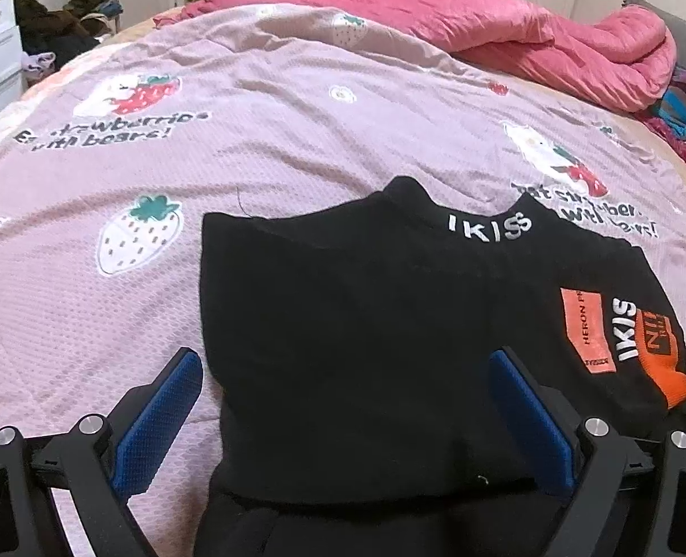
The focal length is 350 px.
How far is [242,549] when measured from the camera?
0.340ft

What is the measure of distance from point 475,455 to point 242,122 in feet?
1.078

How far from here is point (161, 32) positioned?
1.397ft

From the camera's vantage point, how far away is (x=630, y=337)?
0.648 feet

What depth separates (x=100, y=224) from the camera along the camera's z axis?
0.209m

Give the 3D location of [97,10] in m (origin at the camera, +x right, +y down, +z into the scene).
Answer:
(-1.331, -1.405, 1.105)

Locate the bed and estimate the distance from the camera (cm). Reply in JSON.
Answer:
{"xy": [285, 133], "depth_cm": 30.2}

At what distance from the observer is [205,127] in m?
0.301

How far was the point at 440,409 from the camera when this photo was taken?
0.152 m

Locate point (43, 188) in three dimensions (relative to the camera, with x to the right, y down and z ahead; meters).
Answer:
(-0.267, -0.074, 0.220)

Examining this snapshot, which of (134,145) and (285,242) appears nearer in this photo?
(285,242)

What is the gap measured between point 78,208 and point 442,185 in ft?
1.024

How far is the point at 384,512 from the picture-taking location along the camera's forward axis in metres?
0.132

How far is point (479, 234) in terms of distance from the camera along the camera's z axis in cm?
25.7

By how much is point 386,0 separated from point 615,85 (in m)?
0.794

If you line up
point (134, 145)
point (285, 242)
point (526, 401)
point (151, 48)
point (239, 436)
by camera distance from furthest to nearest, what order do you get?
point (151, 48) > point (134, 145) > point (285, 242) > point (239, 436) > point (526, 401)

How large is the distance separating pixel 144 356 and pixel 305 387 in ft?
0.287

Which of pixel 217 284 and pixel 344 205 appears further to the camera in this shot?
pixel 344 205
